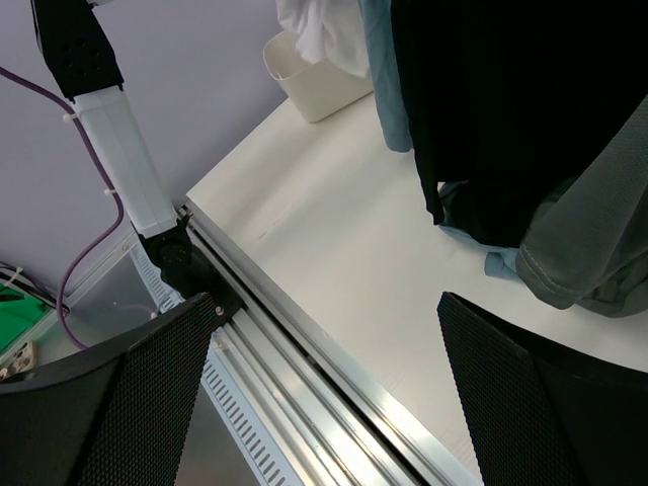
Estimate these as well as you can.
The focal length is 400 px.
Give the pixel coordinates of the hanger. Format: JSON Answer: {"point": null}
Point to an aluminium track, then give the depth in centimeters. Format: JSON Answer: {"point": [330, 356], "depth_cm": 49.4}
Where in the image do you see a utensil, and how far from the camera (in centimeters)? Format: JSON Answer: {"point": null, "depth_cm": null}
